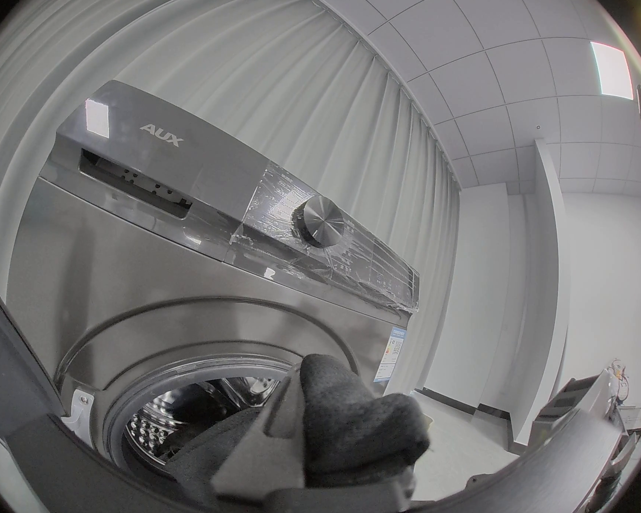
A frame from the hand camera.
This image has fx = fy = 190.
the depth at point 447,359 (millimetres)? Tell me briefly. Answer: Point 447,359 sits 1858 millimetres from the camera.
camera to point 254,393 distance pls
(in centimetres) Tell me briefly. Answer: From where the picture was taken, point 254,393 is about 48.1 centimetres away.
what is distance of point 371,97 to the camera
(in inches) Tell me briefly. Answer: The estimated depth of point 371,97 from the camera is 46.2 inches.
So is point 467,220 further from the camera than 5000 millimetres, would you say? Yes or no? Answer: no
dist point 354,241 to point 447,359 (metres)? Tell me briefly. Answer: distance from point 354,241 to point 447,359 is roughly 2.485 metres
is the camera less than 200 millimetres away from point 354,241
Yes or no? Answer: no
